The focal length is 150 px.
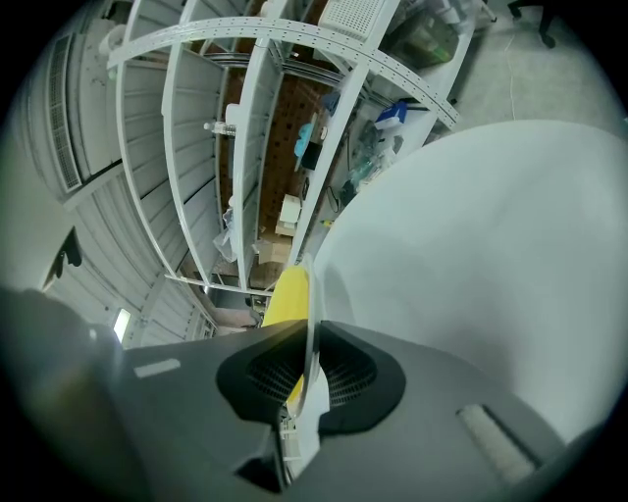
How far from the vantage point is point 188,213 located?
875 mm

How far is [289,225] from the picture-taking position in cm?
106.0

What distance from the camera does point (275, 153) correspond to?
1.144m

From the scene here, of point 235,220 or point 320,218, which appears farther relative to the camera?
point 320,218

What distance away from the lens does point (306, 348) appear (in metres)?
0.094

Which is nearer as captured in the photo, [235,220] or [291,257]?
[235,220]

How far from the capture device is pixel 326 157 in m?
0.681

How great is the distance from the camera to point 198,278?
4.855 feet

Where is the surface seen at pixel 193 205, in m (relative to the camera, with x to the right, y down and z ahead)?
(-0.941, -0.334, 0.926)

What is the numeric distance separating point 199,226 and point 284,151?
97.8 centimetres

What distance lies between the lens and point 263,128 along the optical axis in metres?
0.921

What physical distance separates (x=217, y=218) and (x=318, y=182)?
1279mm

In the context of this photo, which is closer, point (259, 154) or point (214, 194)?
point (259, 154)

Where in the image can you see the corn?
(287,293)

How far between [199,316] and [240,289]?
3.407 meters

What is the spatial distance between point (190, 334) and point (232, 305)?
2371 millimetres

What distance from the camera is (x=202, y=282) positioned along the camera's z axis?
4.516 feet

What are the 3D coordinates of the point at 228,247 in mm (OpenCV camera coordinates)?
(-772, -12, 1185)
